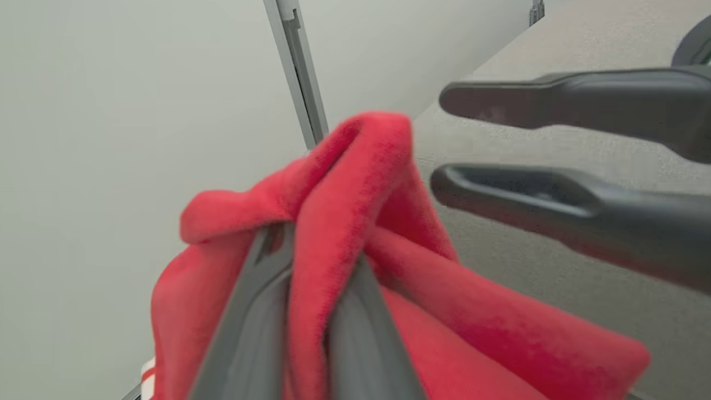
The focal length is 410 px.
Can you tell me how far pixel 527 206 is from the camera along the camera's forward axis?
0.270ft

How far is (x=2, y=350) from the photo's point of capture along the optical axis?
0.471m

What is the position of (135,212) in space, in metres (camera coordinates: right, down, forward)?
(-0.321, 0.019, 0.563)

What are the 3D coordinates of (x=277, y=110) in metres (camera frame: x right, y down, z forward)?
(-0.141, -0.163, 0.716)

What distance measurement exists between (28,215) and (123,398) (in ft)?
1.132

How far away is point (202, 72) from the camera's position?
585 millimetres

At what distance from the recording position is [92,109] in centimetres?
48.2

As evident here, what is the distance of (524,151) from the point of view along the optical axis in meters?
0.461

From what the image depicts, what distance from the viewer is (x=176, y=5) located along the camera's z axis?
52.8cm

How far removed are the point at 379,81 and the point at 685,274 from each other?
2.925 feet

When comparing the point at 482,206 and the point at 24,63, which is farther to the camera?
the point at 24,63

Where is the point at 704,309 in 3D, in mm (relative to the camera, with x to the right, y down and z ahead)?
(285, 89, 353)

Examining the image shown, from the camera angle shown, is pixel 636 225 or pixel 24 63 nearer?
pixel 636 225

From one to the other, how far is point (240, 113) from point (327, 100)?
21.4 cm

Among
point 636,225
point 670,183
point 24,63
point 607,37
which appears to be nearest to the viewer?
point 636,225

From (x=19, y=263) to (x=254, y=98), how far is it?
413 millimetres

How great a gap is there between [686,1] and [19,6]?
0.968m

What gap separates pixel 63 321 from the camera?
0.523 metres

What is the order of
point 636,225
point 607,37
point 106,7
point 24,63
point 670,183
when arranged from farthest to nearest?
point 607,37, point 106,7, point 24,63, point 670,183, point 636,225

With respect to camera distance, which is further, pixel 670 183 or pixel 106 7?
pixel 106 7

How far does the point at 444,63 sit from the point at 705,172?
832 millimetres

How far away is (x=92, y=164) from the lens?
49.9 centimetres

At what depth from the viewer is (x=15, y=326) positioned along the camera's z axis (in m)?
0.477
